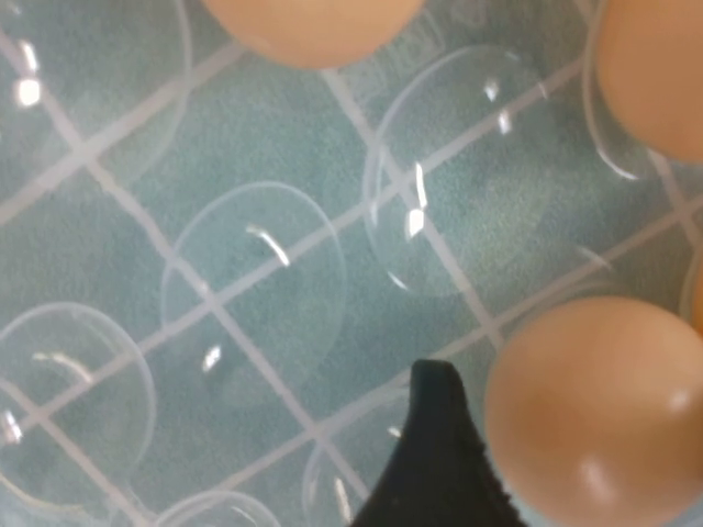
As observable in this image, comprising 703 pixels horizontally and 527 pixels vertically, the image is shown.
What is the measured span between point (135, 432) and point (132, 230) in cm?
5.0

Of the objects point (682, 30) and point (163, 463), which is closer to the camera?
point (682, 30)

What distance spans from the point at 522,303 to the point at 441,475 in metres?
0.086

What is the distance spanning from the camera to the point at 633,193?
148 mm

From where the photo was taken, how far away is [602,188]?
0.148m

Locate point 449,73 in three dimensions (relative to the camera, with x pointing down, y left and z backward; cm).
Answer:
(-4.1, -2.0, -14.1)

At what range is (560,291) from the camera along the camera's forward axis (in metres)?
0.155

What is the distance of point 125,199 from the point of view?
0.482 ft

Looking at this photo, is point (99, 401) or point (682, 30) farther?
point (99, 401)

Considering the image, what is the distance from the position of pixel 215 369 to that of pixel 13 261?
5.1 centimetres

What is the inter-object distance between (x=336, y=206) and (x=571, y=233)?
53 millimetres

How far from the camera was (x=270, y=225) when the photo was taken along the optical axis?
0.489ft

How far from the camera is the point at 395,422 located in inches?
6.44

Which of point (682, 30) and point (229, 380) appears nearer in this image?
point (682, 30)

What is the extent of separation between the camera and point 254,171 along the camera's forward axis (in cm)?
14.6

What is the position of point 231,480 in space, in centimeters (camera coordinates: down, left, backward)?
(5.2, 3.0, -16.6)

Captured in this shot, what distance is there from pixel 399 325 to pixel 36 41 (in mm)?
98

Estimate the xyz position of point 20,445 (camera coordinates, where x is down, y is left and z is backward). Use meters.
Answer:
(0.042, 0.080, -0.161)

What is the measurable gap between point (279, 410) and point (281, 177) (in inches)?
2.23

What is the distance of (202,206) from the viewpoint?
0.485 ft

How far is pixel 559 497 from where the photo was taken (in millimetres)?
124
